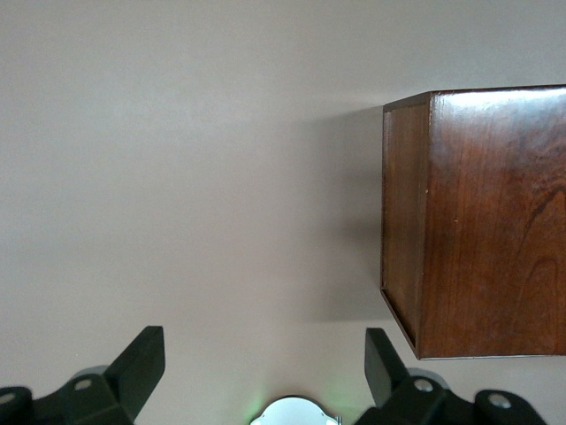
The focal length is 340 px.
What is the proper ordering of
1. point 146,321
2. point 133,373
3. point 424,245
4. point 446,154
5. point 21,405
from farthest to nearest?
point 146,321, point 424,245, point 446,154, point 133,373, point 21,405

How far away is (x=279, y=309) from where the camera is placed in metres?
0.687

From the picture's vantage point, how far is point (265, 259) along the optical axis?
26.13 inches

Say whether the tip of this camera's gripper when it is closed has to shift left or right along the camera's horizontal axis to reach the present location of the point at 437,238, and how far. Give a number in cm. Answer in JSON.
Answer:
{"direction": "right", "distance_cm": 19.9}

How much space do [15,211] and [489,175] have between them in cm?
80.2

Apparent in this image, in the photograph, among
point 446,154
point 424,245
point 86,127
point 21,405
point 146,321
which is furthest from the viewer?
point 146,321

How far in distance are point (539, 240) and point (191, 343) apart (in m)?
0.631

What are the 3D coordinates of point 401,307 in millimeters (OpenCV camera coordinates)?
(185, 145, 543)

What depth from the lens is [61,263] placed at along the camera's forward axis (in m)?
0.675

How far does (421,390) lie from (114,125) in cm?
65.4

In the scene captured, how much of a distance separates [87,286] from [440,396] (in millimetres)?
739

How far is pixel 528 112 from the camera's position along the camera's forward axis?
38.8 centimetres

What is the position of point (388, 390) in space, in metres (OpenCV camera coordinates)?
(0.036, 0.060, 0.118)

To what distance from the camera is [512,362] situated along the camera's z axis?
698 millimetres

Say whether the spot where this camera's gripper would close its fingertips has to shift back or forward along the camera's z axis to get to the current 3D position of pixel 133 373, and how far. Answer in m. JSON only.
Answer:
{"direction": "back", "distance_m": 0.043}

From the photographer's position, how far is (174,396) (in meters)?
0.739

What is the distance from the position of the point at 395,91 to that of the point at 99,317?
2.363 ft

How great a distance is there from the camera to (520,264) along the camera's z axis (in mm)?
428

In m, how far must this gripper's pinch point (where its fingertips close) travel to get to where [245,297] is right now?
0.532

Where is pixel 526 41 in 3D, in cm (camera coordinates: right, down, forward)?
(39.9, -29.0, 56.3)

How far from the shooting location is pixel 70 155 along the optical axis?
24.66 inches

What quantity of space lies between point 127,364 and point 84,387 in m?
0.015

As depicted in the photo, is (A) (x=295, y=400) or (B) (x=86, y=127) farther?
(A) (x=295, y=400)

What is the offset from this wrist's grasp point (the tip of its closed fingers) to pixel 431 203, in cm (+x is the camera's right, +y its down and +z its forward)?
(18.7, -7.8, 25.1)

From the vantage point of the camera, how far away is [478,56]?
1.870 ft

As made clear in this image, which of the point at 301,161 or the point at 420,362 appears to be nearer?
the point at 301,161

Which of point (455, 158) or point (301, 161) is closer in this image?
point (455, 158)
